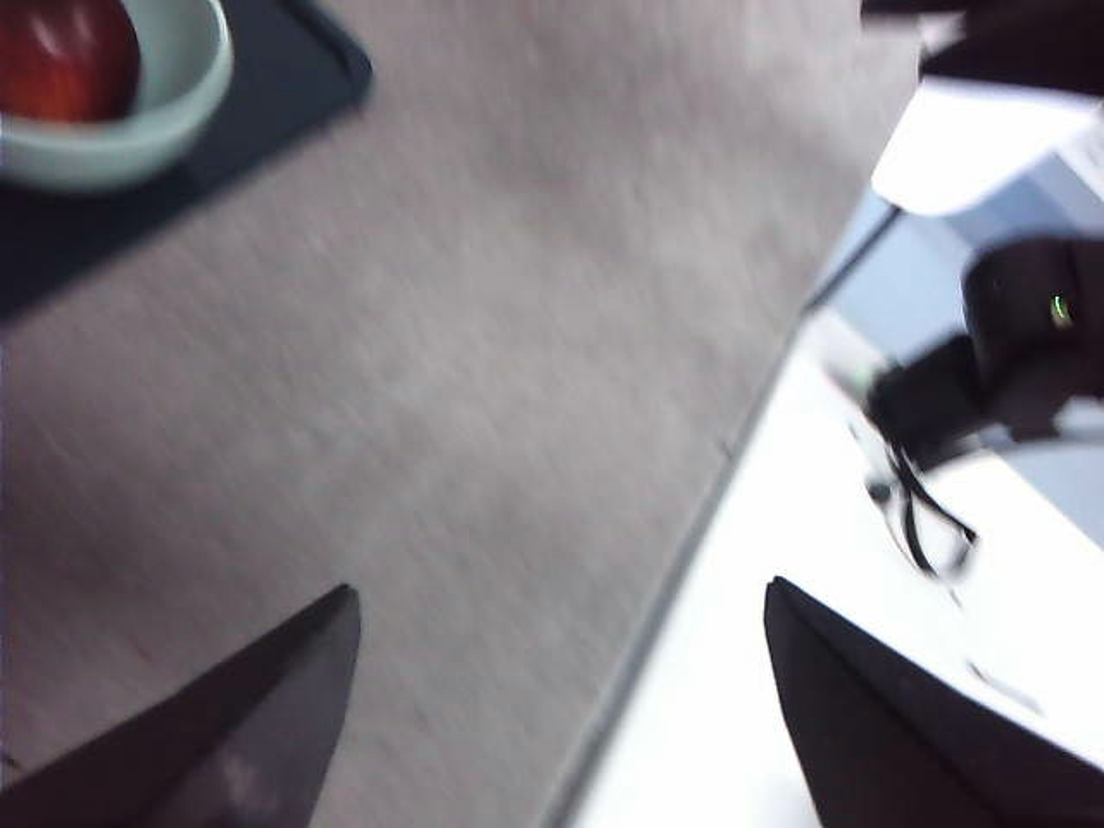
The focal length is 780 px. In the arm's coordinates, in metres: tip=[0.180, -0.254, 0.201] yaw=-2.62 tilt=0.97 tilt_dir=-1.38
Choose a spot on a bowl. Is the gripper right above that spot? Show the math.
Bowl: pixel (185, 43)
Going straight down, the gripper lands at: (337, 759)
Gap right in the image: about -0.105 m
Gap up in the image: about 0.251 m
Image right, in the arm's axes = (cos(yaw), sin(yaw)) = (cos(-2.62), sin(-2.62)) = (-0.867, -0.498)
Image up, in the arm's axes = (-sin(yaw), cos(yaw)) = (0.498, -0.867)
Move = gap right * image right + gap up * image up = -0.105 * (-0.867, -0.498) + 0.251 * (0.498, -0.867) = (0.216, -0.165) m
Target = tip + move = (0.180, -0.254) + (0.216, -0.165) = (0.396, -0.419) m
Distance to move = sqrt(0.216^2 + (-0.165)^2) = 0.272 m
Lined up (within 0.02 m)? 0.272 >= 0.02, so no
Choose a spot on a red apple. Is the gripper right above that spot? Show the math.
Red apple: pixel (71, 59)
Going straight down, the gripper lands at: (337, 759)
Gap right in the image: about -0.135 m
Gap up in the image: about 0.215 m
Image right, in the arm's axes = (cos(yaw), sin(yaw)) = (cos(-2.62), sin(-2.62)) = (-0.867, -0.498)
Image up, in the arm's axes = (-sin(yaw), cos(yaw)) = (0.498, -0.867)
Move = gap right * image right + gap up * image up = -0.135 * (-0.867, -0.498) + 0.215 * (0.498, -0.867) = (0.224, -0.119) m
Target = tip + move = (0.180, -0.254) + (0.224, -0.119) = (0.404, -0.373) m
Distance to move = sqrt(0.224^2 + (-0.119)^2) = 0.254 m
Lined up (within 0.02 m)? 0.254 >= 0.02, so no
